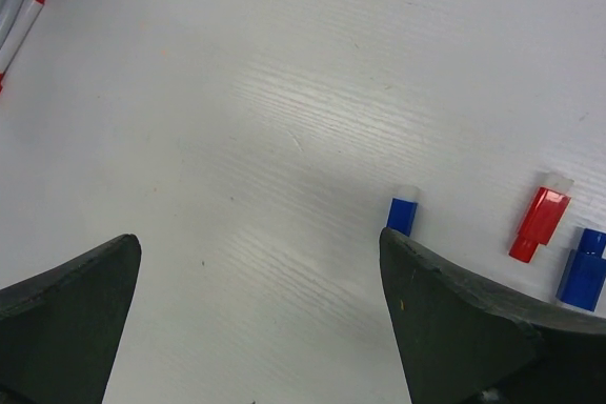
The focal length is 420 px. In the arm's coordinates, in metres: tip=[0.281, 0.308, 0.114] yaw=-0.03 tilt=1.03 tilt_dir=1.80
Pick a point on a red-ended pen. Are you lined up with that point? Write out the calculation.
Red-ended pen: pixel (549, 203)
Where the gripper would land, going straight down: (324, 238)
Error right in the picture ≈ 0.103 m
Error up in the picture ≈ 0.015 m
Picture right, in the arm's axes = (cos(yaw), sin(yaw)) = (cos(-0.03), sin(-0.03)) = (1.000, -0.030)
Picture up, in the arm's axes = (-sin(yaw), cos(yaw)) = (0.030, 1.000)
Move = error right · picture right + error up · picture up = 0.103 · (1.000, -0.030) + 0.015 · (0.030, 1.000) = (0.103, 0.012) m
New position = tip + move = (0.281, 0.308) + (0.103, 0.012) = (0.384, 0.320) m
Distance to move = √(0.103² + 0.012²) = 0.104 m
Lined up (within 0.02 m)? 0.104 ≥ 0.02, so no
